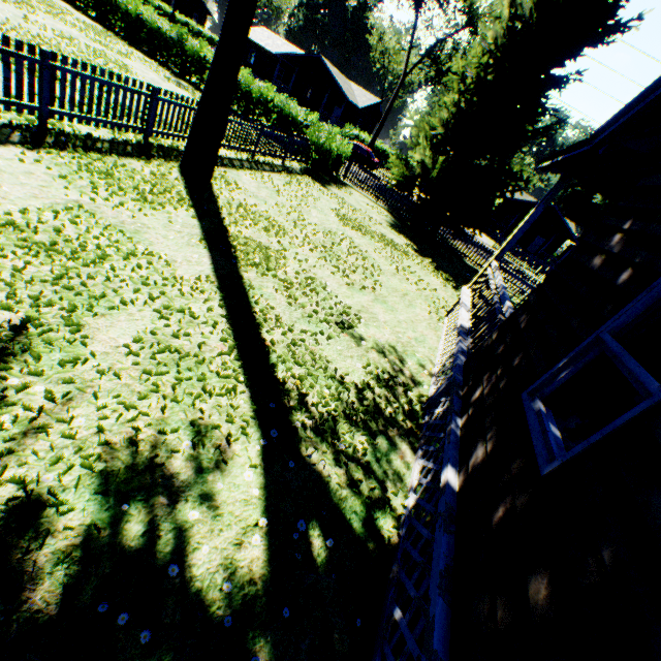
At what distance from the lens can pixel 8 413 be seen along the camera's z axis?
2730mm

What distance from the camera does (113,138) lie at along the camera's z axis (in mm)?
8008

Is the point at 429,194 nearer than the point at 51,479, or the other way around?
the point at 51,479

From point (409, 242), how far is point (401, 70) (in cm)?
7875

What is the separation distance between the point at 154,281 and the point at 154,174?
422 cm

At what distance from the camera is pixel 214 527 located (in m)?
2.83

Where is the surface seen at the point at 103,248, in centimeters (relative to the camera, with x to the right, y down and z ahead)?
(-326, -118, 475)

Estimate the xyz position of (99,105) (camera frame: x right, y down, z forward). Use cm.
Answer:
(-521, -507, 746)

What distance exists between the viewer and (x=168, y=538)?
8.58 ft

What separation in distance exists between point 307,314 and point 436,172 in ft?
43.8

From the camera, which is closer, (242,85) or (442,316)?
(442,316)

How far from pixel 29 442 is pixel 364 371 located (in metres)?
4.29

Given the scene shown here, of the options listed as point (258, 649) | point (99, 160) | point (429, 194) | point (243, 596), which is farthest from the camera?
point (429, 194)

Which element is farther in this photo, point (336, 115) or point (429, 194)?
point (336, 115)

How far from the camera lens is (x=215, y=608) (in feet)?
7.98

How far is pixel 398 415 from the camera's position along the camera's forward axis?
17.2 feet

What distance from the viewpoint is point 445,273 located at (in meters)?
14.6

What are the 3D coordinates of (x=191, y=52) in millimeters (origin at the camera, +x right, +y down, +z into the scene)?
(-8354, -16738, 19875)

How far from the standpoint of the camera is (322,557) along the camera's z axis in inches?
121

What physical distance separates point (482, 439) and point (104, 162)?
27.7 ft

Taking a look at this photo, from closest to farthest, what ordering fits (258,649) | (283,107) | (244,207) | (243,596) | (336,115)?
1. (258,649)
2. (243,596)
3. (244,207)
4. (283,107)
5. (336,115)

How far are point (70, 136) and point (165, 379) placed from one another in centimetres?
680

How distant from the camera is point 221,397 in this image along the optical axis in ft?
12.7
